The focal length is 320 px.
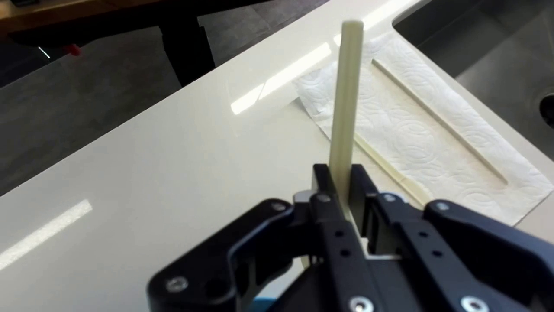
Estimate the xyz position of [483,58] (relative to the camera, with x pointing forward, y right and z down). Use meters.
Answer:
(0.652, 0.419, -0.202)

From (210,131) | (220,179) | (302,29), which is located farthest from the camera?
(302,29)

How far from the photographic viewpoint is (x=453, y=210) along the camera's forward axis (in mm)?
118

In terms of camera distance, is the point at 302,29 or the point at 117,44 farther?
the point at 117,44

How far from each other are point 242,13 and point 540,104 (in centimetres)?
134.3

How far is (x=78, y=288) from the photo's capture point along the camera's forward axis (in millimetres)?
317

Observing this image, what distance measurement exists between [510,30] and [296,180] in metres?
0.649

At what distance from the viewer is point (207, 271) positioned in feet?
0.289

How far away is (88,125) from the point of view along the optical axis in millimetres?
1364

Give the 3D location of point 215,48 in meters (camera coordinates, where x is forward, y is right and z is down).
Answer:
(1.505, -0.303, -0.514)

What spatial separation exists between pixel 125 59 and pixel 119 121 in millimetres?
334

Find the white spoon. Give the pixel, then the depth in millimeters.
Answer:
(346, 104), 150 millimeters

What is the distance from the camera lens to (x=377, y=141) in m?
0.383

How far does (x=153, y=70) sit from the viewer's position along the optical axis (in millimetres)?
1475

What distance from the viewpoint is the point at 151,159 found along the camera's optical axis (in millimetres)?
371

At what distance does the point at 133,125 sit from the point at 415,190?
34.2 centimetres

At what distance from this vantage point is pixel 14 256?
0.327m

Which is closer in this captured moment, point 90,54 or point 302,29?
point 302,29
